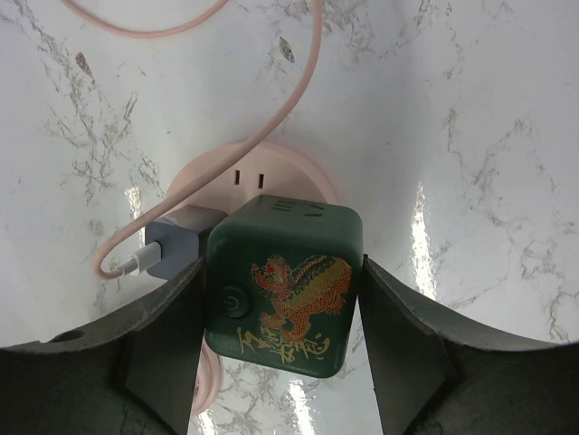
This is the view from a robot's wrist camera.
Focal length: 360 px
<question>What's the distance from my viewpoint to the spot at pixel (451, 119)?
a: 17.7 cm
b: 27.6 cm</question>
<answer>a</answer>
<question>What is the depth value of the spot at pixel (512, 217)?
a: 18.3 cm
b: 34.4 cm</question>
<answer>a</answer>
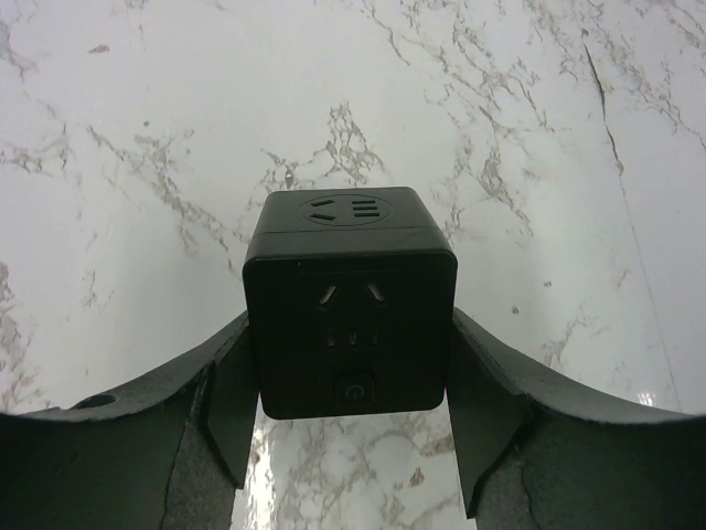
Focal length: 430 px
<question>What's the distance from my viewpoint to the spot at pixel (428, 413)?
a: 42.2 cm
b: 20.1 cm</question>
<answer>b</answer>
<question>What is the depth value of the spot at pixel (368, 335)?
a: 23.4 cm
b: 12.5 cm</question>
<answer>b</answer>
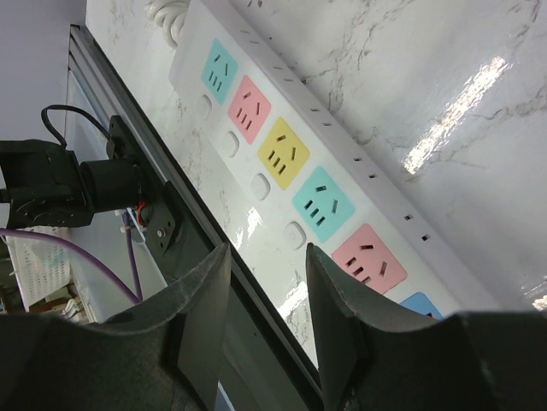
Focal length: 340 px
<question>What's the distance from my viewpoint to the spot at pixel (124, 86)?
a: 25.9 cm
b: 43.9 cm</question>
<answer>b</answer>
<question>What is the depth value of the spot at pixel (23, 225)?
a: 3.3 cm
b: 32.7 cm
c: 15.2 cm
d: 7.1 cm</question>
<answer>b</answer>
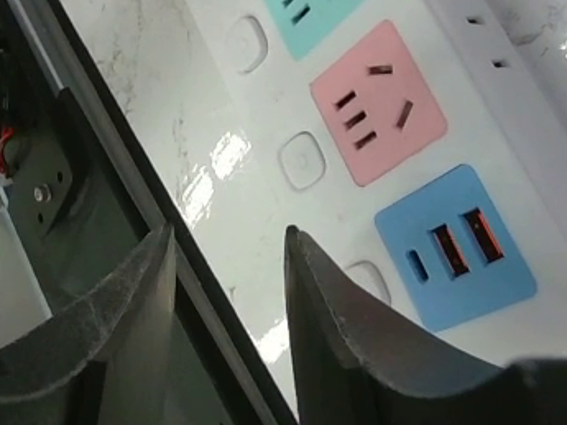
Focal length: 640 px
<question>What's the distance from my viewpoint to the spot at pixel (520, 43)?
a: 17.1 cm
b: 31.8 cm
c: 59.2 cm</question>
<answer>a</answer>
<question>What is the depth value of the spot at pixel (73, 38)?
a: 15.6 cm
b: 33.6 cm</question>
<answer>b</answer>
